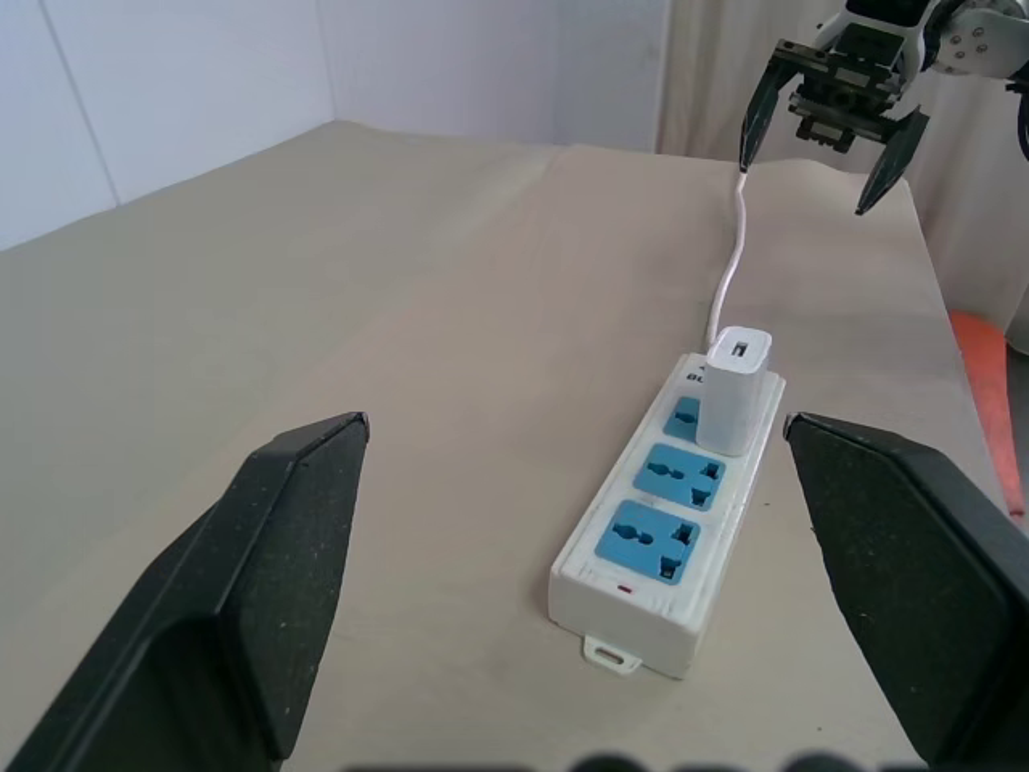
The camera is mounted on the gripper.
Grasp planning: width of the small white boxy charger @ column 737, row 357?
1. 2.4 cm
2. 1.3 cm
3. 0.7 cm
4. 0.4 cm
1.
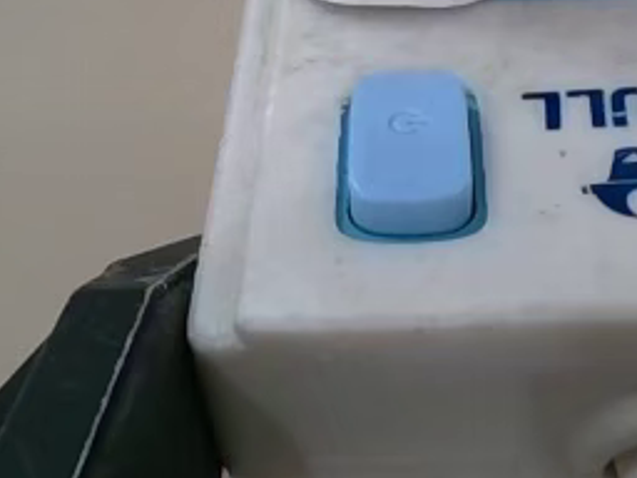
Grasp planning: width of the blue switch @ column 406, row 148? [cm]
1.1 cm
